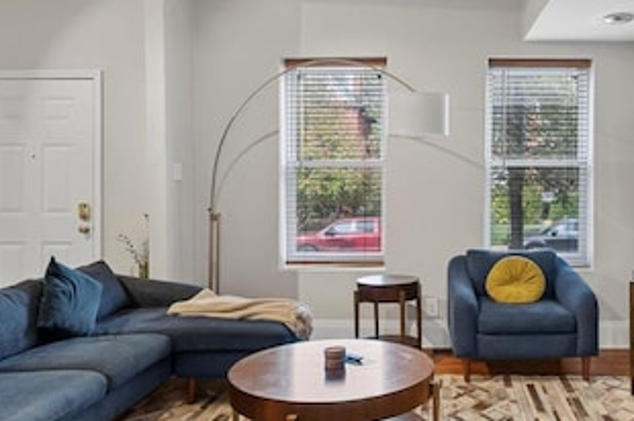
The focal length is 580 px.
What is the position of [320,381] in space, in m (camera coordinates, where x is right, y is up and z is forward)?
(0.03, -0.72, 2.54)

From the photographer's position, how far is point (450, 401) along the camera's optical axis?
3.31 meters

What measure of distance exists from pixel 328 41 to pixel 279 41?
38cm

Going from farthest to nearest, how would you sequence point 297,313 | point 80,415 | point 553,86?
point 553,86, point 297,313, point 80,415

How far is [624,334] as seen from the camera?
13.6 feet

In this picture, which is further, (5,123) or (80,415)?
(5,123)

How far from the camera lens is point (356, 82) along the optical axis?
4.61 meters

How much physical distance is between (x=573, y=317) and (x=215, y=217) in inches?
108

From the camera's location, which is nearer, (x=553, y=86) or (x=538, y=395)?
(x=538, y=395)

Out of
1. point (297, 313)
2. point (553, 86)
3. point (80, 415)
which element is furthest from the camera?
point (553, 86)

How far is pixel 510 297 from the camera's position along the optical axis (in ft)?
12.5

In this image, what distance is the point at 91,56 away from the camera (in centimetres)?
466

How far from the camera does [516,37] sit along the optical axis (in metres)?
4.29

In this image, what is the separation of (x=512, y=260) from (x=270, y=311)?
5.52 ft

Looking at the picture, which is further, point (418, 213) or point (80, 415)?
point (418, 213)

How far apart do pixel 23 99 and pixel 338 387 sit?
140 inches

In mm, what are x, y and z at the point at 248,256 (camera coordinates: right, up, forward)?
(-492, -355, 4776)

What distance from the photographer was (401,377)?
2.51m

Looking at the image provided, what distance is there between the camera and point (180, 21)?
4.60m

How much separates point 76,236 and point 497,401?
3265 millimetres

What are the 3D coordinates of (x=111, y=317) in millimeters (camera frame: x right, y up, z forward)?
(-1198, -645, 3871)

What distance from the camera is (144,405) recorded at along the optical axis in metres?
3.66

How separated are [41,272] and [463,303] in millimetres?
3138
